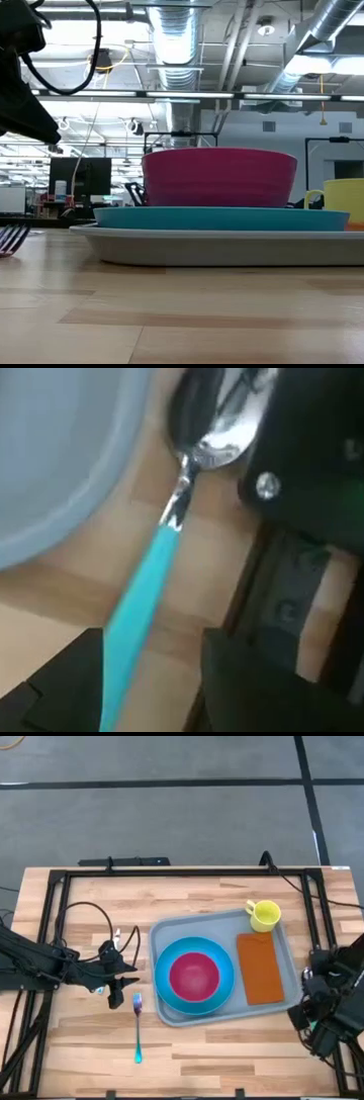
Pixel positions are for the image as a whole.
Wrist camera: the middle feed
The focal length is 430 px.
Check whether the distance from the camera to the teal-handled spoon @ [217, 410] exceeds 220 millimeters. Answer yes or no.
No
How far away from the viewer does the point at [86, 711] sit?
Estimated at 74 millimeters.
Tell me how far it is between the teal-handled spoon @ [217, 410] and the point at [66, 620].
104 millimeters or so.
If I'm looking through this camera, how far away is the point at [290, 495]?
174 millimeters or so.
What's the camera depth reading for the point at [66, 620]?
Close to 170 millimeters.
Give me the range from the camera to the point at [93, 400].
Estimated at 163 millimeters.
